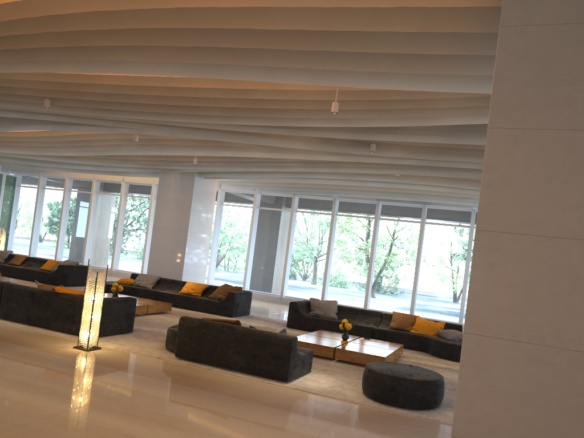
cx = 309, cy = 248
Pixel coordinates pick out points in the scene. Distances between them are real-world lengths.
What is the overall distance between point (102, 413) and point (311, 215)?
12.1 metres

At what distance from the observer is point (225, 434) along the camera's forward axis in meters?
4.31

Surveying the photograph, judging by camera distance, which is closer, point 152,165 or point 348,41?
point 348,41

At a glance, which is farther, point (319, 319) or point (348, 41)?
point (319, 319)

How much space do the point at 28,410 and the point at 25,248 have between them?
18565mm

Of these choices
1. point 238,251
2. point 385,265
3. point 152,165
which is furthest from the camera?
point 238,251

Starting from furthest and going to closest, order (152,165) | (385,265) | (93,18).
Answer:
(385,265)
(152,165)
(93,18)

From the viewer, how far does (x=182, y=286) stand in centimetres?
1268

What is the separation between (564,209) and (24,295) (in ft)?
25.2

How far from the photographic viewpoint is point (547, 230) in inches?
115

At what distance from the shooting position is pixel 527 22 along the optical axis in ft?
9.93

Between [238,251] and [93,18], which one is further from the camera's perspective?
[238,251]

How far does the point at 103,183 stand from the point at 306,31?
16.1m

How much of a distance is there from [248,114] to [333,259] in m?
8.68

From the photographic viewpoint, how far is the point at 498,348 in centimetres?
298

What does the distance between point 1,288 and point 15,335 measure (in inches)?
52.7

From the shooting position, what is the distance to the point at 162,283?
1288cm

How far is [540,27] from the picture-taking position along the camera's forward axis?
9.85 ft

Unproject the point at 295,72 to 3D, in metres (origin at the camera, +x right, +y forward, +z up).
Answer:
(-0.16, 5.69, 1.98)

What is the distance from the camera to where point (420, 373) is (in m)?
6.05

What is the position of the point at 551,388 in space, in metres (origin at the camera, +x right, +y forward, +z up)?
(1.37, 2.87, -0.79)

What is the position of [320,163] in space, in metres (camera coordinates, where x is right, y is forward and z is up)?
(0.23, 11.06, 1.85)

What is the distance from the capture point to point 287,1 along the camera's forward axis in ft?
15.2
